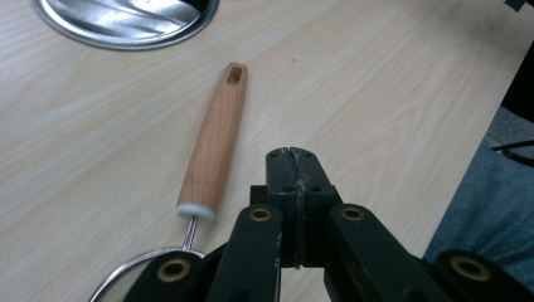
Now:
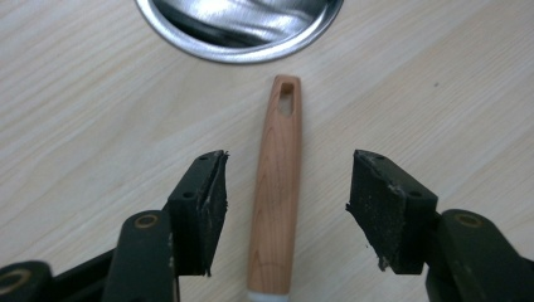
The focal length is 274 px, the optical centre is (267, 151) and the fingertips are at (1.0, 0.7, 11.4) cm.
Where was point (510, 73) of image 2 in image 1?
[343, 51]
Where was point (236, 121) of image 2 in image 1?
[131, 93]
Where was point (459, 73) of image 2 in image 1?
[308, 52]
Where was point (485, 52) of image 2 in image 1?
[324, 39]
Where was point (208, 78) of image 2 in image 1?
[105, 62]
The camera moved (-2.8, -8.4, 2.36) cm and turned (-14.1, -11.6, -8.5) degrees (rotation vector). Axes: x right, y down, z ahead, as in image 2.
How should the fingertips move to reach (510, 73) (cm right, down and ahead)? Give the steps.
Same point in image 1: (343, 51)
Lens distortion: small
Without the rotation = (343, 51) rotated by (14.1, 11.6, 8.5) degrees = (447, -29)
Shift in y = -29 - 73 = -102 px
Pixels from centre = -29 - 151 = -180 px
Depth = (focal length * move down - pixels from centre * move ahead) / shift = (274 * (-8.4) - (-180) * 2.36) / (-102) = (-2301.6 - (-424.8)) / (-102) = -1876.8 / (-102) = 18.4 cm
Right of the camera: about 16.5 cm
Down from the camera: about -5.3 cm
Offset = (right, down, depth) - fingertips = (16.5, -5.3, 18.4) - (1.0, 0.7, 11.4) = (15.5, -6.0, 7.0) cm
Would the fingertips close on that exact spot? no
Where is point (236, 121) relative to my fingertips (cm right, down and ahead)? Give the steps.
Same point in image 1: (131, 93)
Lens distortion: small
Without the rotation = (131, 93) rotated by (14.1, 11.6, 8.5) degrees = (201, 8)
Shift in y = 8 - 121 = -113 px
Pixels from centre = 8 - 151 = -143 px
Depth = (focal length * move down - pixels from centre * move ahead) / shift = (274 * (-8.4) - (-143) * 2.36) / (-113) = (-2301.6 - (-337.48)) / (-113) = -1964.12 / (-113) = 17.4 cm
Right of the camera = (x - centre x) * depth / focal length = (236 - 267) * 17.4 / 274 = -2.0 cm
Down from the camera = (y - centre y) * depth / focal length = (121 - 151) * 17.4 / 274 = -1.9 cm
Offset = (right, down, depth) - fingertips = (-2.0, -1.9, 17.4) - (1.0, 0.7, 11.4) = (-3.0, -2.6, 6.0) cm
Would the fingertips close on that exact spot? no
